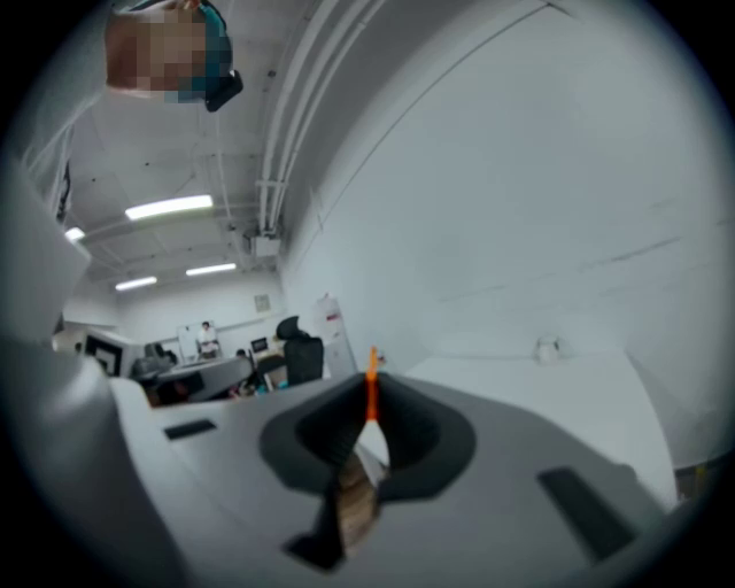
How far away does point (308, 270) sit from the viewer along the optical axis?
268.6 centimetres

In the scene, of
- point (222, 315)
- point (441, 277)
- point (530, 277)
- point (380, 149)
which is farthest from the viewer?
point (222, 315)

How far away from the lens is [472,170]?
581mm

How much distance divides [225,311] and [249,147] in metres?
5.052

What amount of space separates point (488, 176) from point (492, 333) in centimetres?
65.5

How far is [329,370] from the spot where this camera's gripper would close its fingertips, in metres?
1.832

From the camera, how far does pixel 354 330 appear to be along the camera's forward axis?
5.535ft

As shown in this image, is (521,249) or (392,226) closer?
(521,249)

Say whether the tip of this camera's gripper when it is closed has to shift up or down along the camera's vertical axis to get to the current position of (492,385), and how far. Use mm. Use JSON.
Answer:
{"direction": "down", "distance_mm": 285}

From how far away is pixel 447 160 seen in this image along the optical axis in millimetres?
657

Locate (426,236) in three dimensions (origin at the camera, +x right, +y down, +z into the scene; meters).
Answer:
(0.289, -0.271, 0.849)

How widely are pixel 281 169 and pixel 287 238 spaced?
2.420 metres

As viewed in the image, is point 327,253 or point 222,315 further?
point 222,315

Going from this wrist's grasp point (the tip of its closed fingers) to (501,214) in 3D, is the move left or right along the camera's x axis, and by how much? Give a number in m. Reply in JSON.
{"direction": "right", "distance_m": 0.508}

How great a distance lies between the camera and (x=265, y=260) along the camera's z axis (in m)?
5.117

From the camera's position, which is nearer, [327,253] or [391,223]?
[391,223]

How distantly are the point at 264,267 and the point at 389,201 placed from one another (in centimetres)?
607.9

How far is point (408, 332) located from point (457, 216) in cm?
73.2

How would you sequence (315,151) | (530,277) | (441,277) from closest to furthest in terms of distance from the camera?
(530,277)
(441,277)
(315,151)

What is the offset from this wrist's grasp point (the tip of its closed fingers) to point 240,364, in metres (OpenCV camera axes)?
(-0.131, 0.028, 0.042)

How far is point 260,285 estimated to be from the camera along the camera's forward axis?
18.112ft

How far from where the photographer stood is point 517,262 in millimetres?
527

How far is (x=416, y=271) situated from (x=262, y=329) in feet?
20.001

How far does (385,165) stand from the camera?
97.5cm

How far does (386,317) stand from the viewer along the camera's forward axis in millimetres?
1236

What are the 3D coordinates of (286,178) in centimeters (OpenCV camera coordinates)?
(-98.3, -128.0, 169.6)

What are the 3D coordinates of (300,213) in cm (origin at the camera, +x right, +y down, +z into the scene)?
(-117.0, -125.0, 261.6)
